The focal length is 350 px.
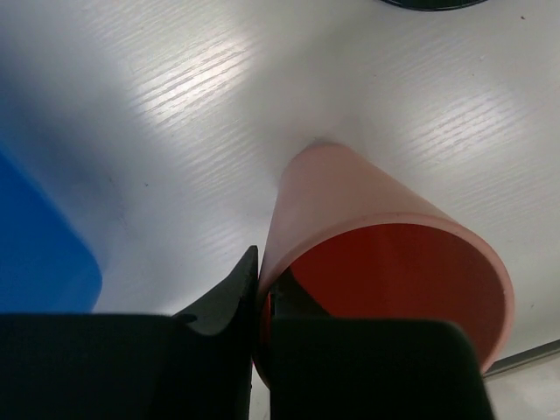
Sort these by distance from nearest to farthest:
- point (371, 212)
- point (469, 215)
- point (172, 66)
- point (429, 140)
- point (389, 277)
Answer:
point (371, 212)
point (389, 277)
point (172, 66)
point (429, 140)
point (469, 215)

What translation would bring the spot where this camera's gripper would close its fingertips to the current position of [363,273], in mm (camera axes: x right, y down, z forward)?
(50, 15, 31)

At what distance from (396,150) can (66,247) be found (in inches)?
8.59

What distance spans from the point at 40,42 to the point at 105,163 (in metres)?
0.071

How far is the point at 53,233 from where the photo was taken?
0.209 m

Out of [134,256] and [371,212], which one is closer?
[371,212]

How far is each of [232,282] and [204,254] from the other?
0.155m

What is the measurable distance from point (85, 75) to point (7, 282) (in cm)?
11.6

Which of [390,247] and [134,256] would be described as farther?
[134,256]

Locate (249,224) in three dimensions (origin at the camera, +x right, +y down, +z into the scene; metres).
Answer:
(-0.021, 0.008, 0.239)

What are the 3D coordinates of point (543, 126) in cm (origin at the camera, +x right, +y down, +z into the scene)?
(16.7, -5.5, 21.5)

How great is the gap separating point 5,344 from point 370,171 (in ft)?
0.466

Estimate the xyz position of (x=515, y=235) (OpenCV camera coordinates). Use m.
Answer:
(0.174, 0.017, 0.252)

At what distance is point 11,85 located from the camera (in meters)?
0.192

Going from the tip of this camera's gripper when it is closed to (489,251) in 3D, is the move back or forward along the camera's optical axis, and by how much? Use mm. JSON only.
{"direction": "back", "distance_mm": 49}

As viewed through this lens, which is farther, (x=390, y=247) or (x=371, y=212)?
(x=390, y=247)

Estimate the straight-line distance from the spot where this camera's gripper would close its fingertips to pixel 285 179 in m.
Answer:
0.061

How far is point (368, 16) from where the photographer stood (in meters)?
0.184

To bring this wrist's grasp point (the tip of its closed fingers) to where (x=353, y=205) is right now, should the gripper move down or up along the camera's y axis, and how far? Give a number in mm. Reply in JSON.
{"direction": "up", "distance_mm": 19}

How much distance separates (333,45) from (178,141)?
0.348 feet

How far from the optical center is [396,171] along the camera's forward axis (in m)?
0.226

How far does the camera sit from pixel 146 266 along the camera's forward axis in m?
0.252

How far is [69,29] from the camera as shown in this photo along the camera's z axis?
0.181m

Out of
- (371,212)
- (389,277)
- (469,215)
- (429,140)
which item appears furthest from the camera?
(469,215)

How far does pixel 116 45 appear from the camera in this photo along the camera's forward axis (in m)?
0.186

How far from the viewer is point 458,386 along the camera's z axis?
30 millimetres

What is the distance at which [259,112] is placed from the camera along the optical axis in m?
0.205
